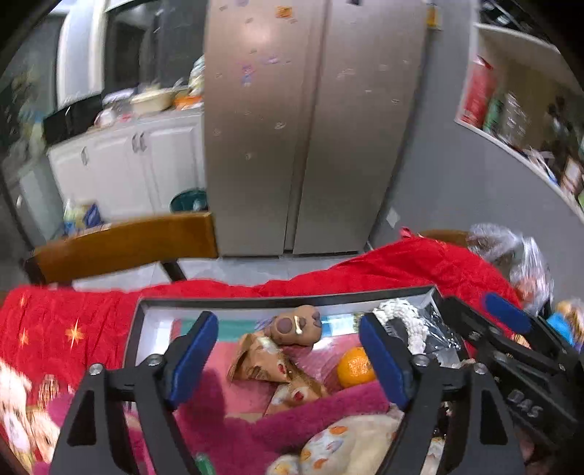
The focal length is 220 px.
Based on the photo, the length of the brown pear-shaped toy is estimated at 0.044 m.
